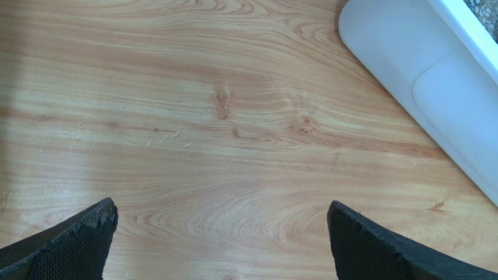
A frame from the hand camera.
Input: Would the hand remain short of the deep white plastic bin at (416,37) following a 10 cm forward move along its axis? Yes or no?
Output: Yes.
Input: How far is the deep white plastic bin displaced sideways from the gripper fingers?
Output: Right by 16.0 cm.
